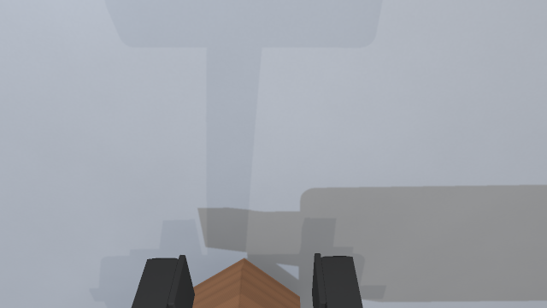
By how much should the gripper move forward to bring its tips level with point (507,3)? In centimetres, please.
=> 2.2 centimeters
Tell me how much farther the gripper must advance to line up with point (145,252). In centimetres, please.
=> 2.4 centimeters
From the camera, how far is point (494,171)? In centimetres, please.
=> 13.4 centimeters
